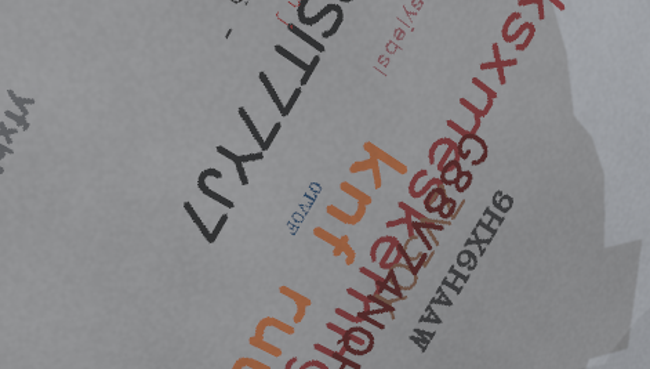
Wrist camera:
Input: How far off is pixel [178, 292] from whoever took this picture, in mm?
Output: About 87 mm.
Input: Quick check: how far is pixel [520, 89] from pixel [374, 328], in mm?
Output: About 37 mm.
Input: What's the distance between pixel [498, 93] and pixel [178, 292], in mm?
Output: About 48 mm.
